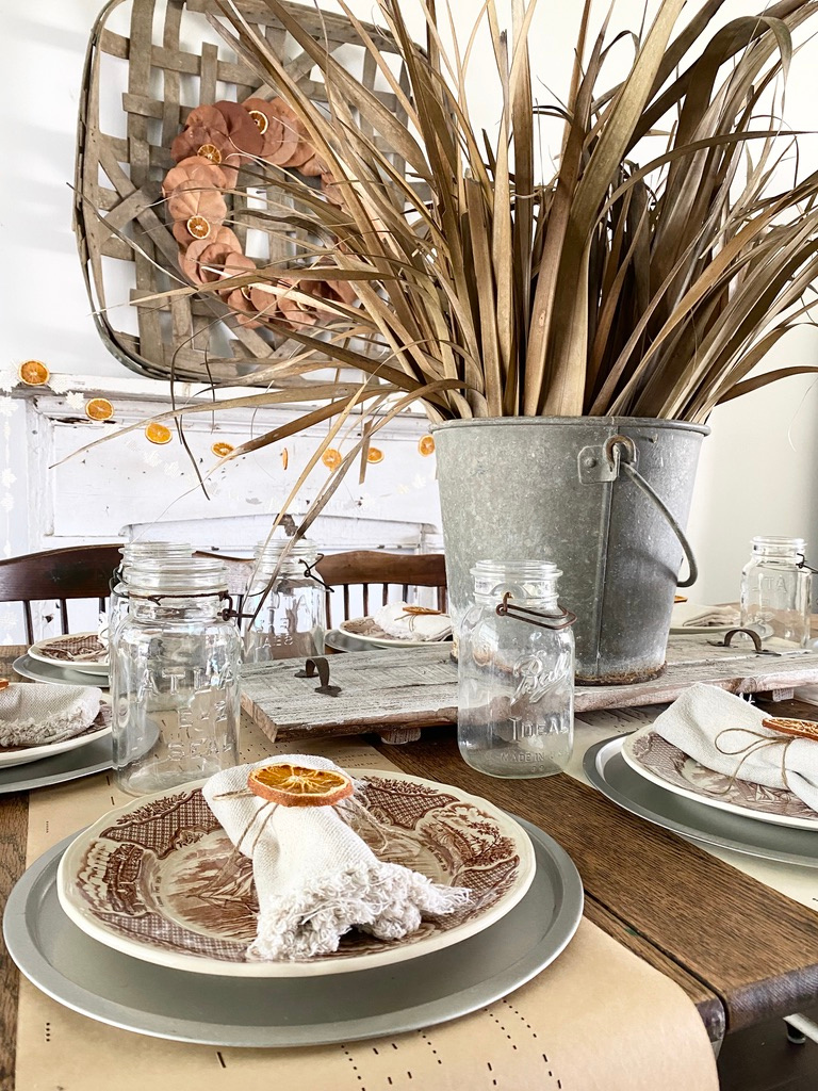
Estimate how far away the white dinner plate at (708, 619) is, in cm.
120.3
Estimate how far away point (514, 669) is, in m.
0.658
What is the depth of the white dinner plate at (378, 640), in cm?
112.5
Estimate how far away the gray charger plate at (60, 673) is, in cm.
98.7
